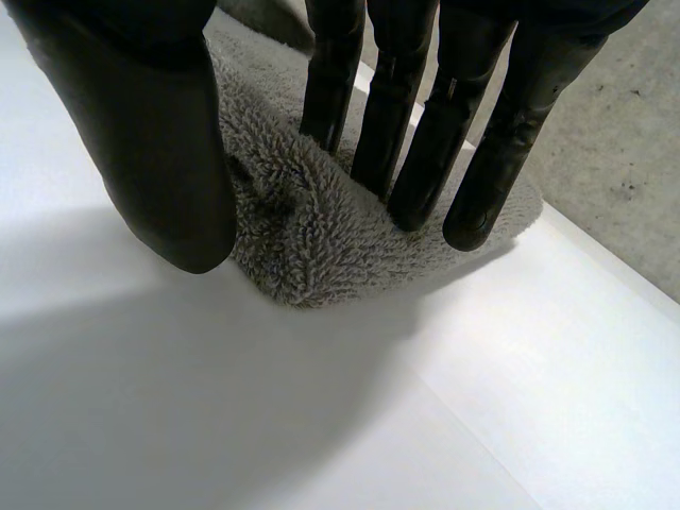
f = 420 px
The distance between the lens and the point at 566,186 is 57.7 centimeters.
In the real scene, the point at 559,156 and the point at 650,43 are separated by 15.9 centimeters, point to point.
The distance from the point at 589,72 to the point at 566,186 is 14.8 centimeters.
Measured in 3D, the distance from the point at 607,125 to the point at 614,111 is 1.9 centimeters.
